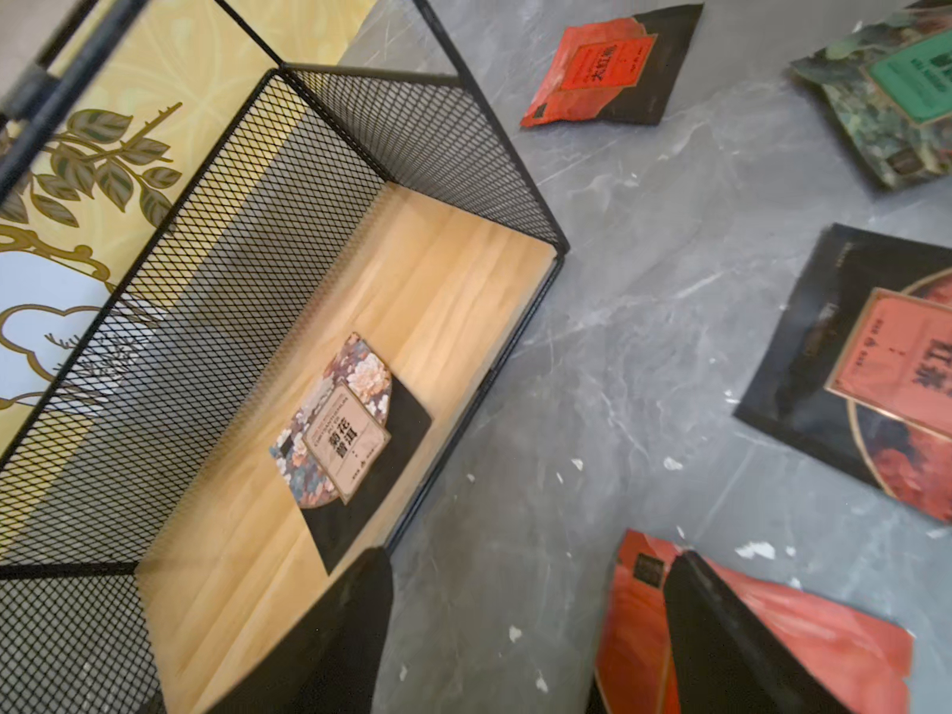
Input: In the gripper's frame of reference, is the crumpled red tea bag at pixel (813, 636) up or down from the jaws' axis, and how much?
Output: It's 3.4 cm down in the gripper's frame.
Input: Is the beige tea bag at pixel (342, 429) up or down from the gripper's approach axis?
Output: In the gripper's frame, pointing straight at the beige tea bag at pixel (342, 429) requires the gripper to move down.
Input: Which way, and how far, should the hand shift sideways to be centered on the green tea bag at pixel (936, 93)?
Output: Maybe 15.5 cm to the right.
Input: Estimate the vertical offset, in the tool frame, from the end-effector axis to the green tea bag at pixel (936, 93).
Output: In the gripper frame, the vertical correction needed to align with the green tea bag at pixel (936, 93) is 10.0 cm up.
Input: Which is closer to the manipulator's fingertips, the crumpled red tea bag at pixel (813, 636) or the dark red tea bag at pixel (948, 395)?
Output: The crumpled red tea bag is nearest.
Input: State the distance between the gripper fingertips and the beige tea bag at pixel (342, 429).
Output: About 14.3 cm.
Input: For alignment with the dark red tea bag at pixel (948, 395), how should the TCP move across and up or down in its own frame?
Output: Go 12.9 cm to the right and 2.2 cm up.
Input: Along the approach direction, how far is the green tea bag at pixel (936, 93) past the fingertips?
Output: The green tea bag at pixel (936, 93): 11.0 cm.
